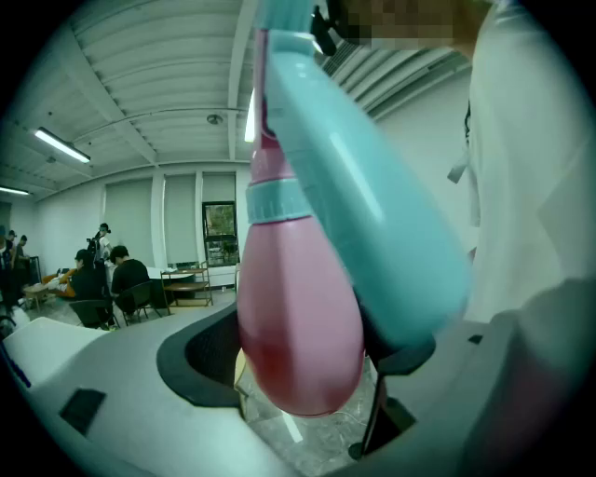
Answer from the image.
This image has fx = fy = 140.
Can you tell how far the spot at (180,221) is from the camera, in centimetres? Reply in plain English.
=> The spot at (180,221) sits about 233 centimetres away.
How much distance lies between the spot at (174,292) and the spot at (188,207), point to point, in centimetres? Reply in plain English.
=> Looks like 169 centimetres.
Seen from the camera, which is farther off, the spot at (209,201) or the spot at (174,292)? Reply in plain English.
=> The spot at (209,201), I'd say.
